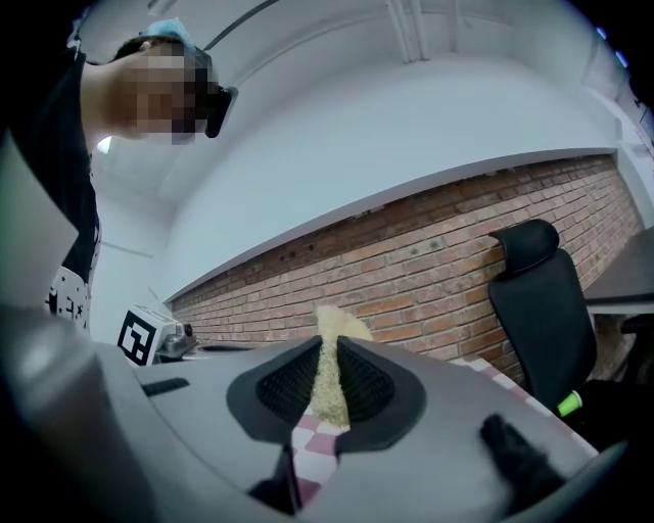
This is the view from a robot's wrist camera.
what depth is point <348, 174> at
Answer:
Looks like 61.6 centimeters.
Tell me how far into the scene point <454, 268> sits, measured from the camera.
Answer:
Close to 49.8 centimeters.
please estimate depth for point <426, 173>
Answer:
Looks like 47.5 centimeters.
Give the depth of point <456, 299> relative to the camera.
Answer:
It's about 47.2 centimeters away.
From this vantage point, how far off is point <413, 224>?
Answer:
That's 59.6 centimeters.
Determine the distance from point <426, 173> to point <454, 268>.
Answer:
Around 37.6 centimeters, point to point.
